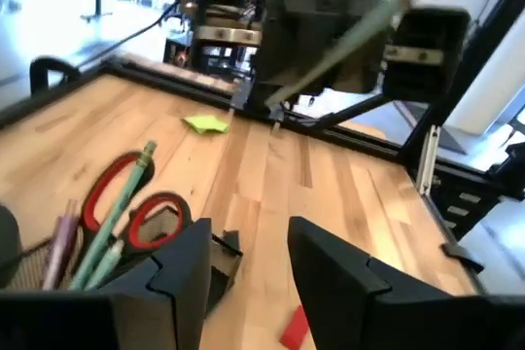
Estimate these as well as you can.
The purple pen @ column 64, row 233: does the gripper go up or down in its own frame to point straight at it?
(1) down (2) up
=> (1)
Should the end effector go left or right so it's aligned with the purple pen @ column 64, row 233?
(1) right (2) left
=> (2)
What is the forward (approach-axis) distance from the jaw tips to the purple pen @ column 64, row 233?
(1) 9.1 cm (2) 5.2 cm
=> (1)
